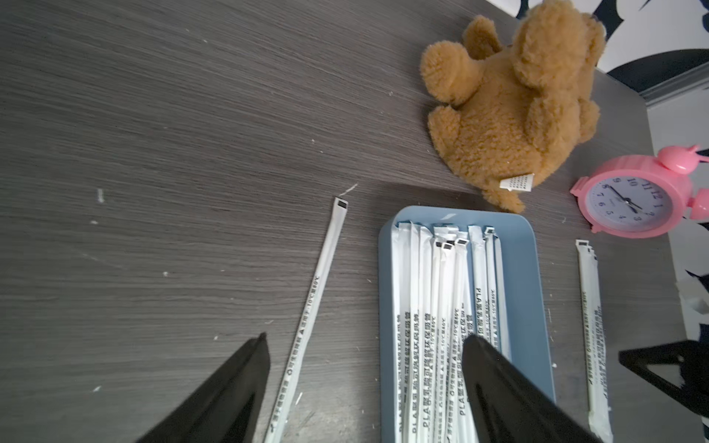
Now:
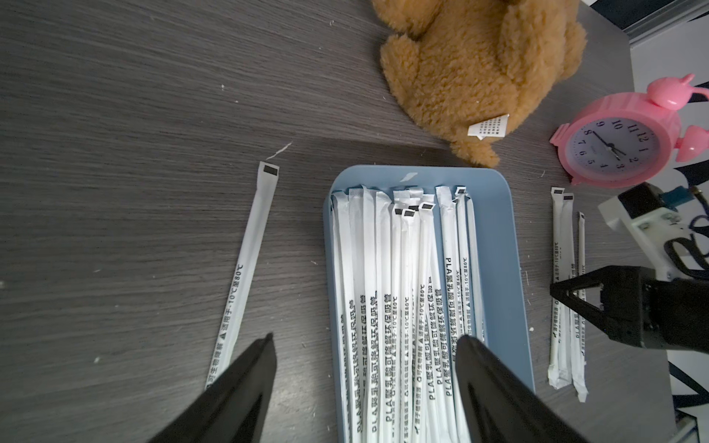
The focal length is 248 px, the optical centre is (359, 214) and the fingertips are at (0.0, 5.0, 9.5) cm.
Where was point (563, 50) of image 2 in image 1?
[578, 129]
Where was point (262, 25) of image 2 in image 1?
[342, 96]
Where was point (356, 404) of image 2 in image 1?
[399, 406]
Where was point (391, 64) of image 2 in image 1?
[437, 126]
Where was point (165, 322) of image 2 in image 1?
[261, 315]
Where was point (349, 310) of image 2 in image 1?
[397, 323]
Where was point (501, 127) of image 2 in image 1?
[528, 184]
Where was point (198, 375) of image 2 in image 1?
[280, 361]
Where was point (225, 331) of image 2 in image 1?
[303, 328]
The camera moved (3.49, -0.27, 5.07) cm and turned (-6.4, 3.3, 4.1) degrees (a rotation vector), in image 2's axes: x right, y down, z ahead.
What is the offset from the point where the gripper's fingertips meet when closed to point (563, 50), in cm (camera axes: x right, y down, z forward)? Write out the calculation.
Same point in image 1: (578, 129)
Lens distortion: small
Without the rotation = (578, 129) rotated by (6.4, -3.3, -4.1) degrees = (556, 86)
Parallax in y = 86 − 50 = 36 px
Pixels from centre = 86 − 214 = -128 px
Depth = (focal length × move down − pixels from centre × move ahead) / parallax = (248 × (-0.27) − (-128) × 5.07) / 36 = (-66.96 − (-648.96)) / 36 = 582 / 36 = 16.2 cm
Right of the camera ≈ 13.3 cm
Down from the camera ≈ -10.1 cm
Offset = (right, down, depth) − fingertips = (13.3, -10.1, 16.2) − (0.0, 5.0, 9.5) = (13.3, -15.1, 6.7) cm
If I closed now, would that point be between the fingertips? no
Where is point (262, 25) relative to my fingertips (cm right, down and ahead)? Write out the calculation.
Same point in image 1: (342, 96)
Lens distortion: small
Without the rotation = (342, 96) rotated by (6.4, -3.3, -4.1) degrees = (316, 61)
Parallax in x = 316 − 262 = 54 px
Pixels from centre = 316 − 359 = -43 px
Depth = (focal length × move right − pixels from centre × move ahead) / parallax = (248 × 3.49 − (-43) × 5.07) / 54 = (865.52 − (-218.01)) / 54 = 1083.53 / 54 = 20.1 cm
Right of the camera ≈ -7.9 cm
Down from the camera ≈ -14.4 cm
Offset = (right, down, depth) − fingertips = (-7.9, -14.4, 20.1) − (0.0, 5.0, 9.5) = (-7.9, -19.4, 10.6) cm
If I closed now, would that point be between the fingertips? no
